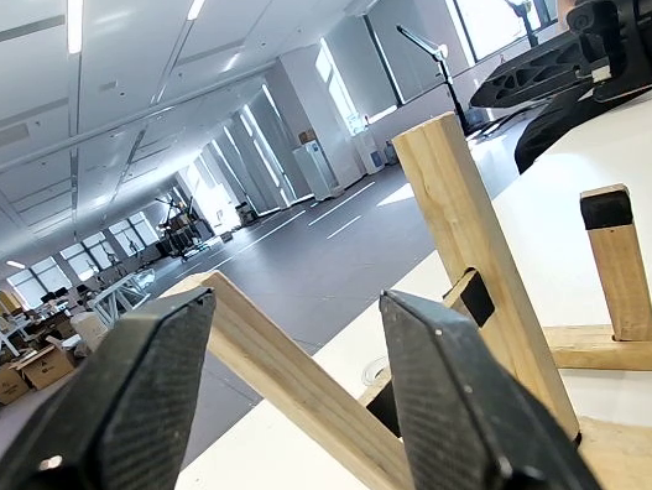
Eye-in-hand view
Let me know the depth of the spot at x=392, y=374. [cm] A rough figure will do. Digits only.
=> 9
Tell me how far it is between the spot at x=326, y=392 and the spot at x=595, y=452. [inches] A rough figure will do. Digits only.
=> 7
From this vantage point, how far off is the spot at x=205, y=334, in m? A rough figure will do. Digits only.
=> 0.09
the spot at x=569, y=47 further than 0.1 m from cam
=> Yes
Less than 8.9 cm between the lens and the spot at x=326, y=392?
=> No
